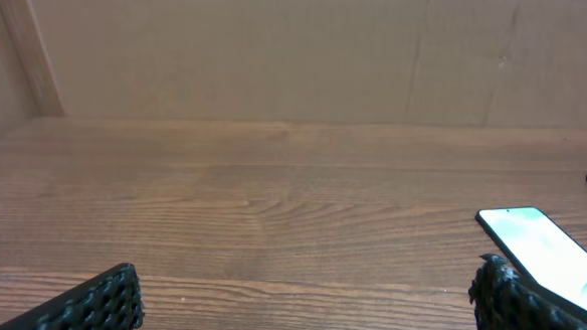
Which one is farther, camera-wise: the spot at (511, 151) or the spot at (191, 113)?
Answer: the spot at (191, 113)
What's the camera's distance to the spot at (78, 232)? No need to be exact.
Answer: approx. 36 centimeters
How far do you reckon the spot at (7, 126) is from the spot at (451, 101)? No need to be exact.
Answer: approx. 81 centimeters
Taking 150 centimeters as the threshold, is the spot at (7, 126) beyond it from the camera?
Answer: no
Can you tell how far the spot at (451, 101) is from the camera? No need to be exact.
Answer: approx. 59 centimeters
